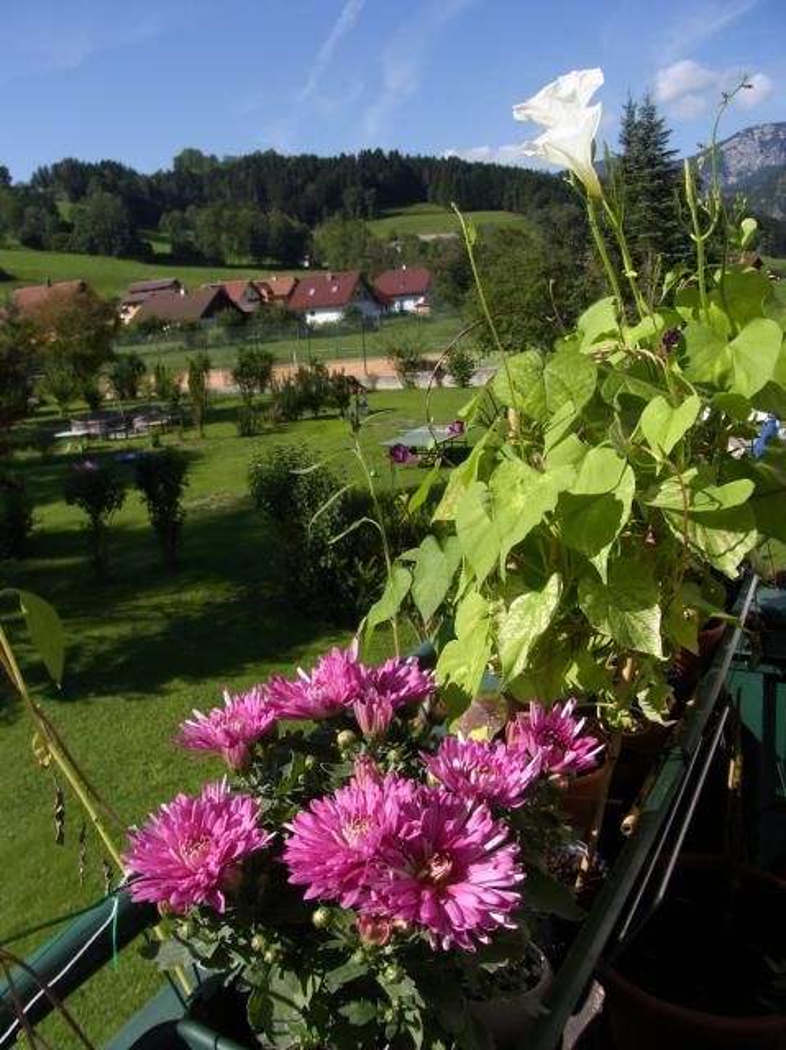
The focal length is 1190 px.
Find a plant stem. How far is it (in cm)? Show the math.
Position in the image: (381, 532)
Endpoints: (356, 433), (399, 657)
Apparent size = √((399 − 356)² + (657 − 433)²) = 228 px
Actual size ≈ 22.3 cm
Distance from the camera = focal length × actual size ÷ apparent size = 1190 × 22.3 ÷ 228 = 116.4 cm
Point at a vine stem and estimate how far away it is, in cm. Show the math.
Position in the image: (491, 325)
Endpoints: (455, 205), (520, 443)
Apparent size = √((520 − 455)² + (443 − 205)²) = 247 px
Actual size ≈ 21.1 cm
Distance from the camera = focal length × actual size ÷ apparent size = 1190 × 21.1 ÷ 247 = 101.7 cm
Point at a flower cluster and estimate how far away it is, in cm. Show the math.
Position in the image: (350, 827)
Endpoints: (127, 870), (589, 762)
Apparent size = √((589 − 127)² + (870 − 762)²) = 474 px
Actual size ≈ 34.3 cm
Distance from the camera = focal length × actual size ÷ apparent size = 1190 × 34.3 ÷ 474 = 86.1 cm
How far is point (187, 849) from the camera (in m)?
0.849
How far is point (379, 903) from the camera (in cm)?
82.2
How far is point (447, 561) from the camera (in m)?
1.060
